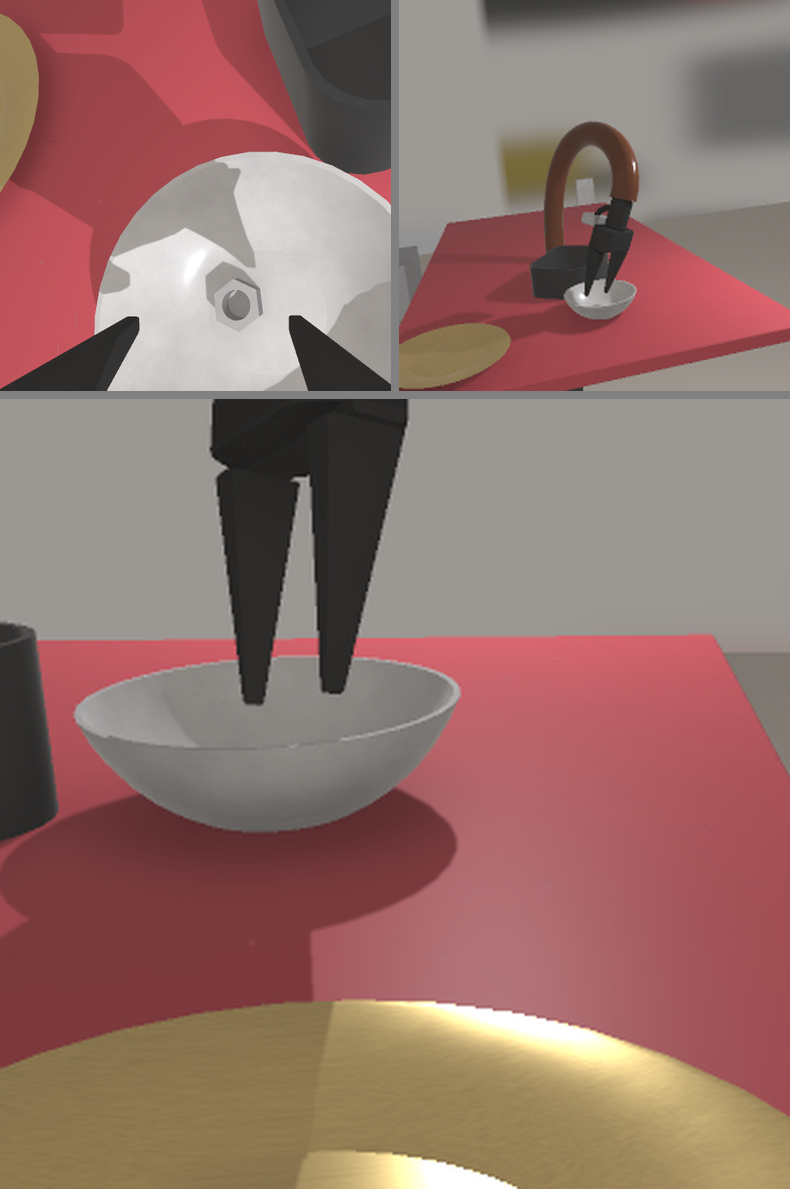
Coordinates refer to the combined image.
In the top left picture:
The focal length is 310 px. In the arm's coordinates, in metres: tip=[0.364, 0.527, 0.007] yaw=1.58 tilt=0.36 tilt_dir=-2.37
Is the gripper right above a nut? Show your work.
Nut: pixel (224, 308)
Where the gripper would land: (238, 311)
Error right in the image ≈ -0.006 m
Error up in the image ≈ 0.002 m
Image right, in the arm's axes = (cos(yaw), sin(yaw)) = (cos(1.58), sin(1.58)) = (-0.009, 1.000)
Image up, in the arm's axes = (-sin(yaw), cos(yaw)) = (-1.000, -0.009)
Move = error right · image right + error up · image up = -0.006 · (-0.009, 1.000) + 0.002 · (-1.000, -0.009) = (-0.002, -0.006) m
Target = tip + move = (0.364, 0.527) + (-0.002, -0.006) = (0.362, 0.521) m
Distance to move = √((-0.002)² + (-0.006)²) = 0.006 m
Lined up (within 0.02 m)? 0.006 < 0.02, so yes
